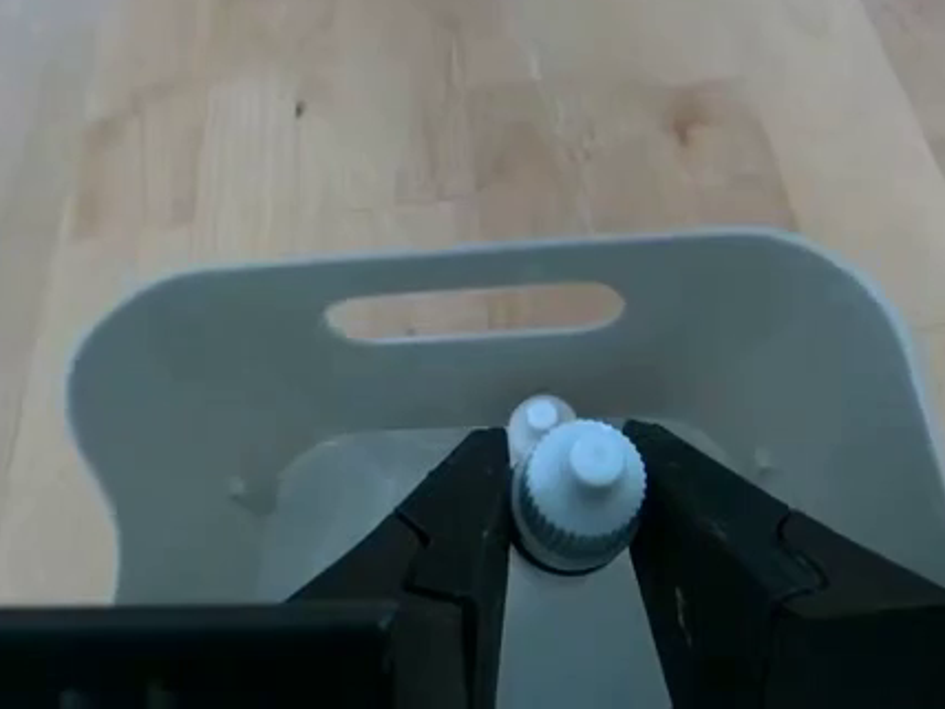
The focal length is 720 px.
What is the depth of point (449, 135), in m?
0.225
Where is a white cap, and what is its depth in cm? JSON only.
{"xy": [579, 480], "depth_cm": 8.1}
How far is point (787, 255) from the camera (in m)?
0.117
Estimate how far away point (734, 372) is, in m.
0.150
